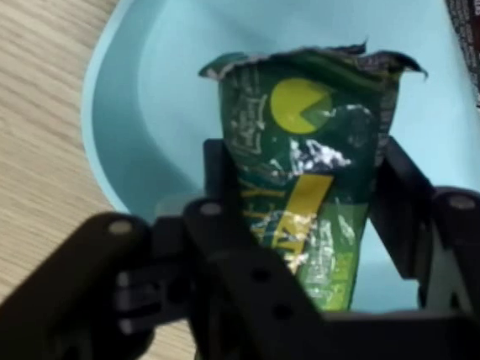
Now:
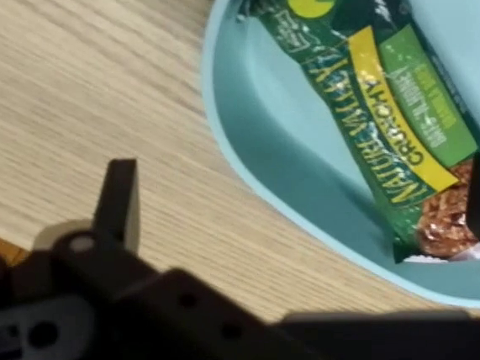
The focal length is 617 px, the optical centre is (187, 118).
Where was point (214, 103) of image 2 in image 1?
[103, 155]
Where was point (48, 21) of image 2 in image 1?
out of view
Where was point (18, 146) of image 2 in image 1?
out of view
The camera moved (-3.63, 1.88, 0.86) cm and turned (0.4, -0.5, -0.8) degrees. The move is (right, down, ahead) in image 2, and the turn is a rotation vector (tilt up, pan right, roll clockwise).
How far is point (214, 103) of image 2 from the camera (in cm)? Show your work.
In image 1: (103, 155)
Lens distortion: small
Without the rotation = (103, 155) rotated by (-0.4, 0.5, 0.8) degrees = (108, 158)
Disparity in x = 108 - 214 = -106 px
Pixels from centre = 108 - 187 = -79 px
Depth = (focal length * move right - pixels from centre * move ahead) / disparity = (617 * (-3.63) - (-79) * 0.86) / (-106) = (-2239.71 - (-67.94)) / (-106) = -2171.77 / (-106) = 20.5 cm
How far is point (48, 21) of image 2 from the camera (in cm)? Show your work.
In image 1: out of view, so can't triangulate
Depth by eye: about 21.6 cm
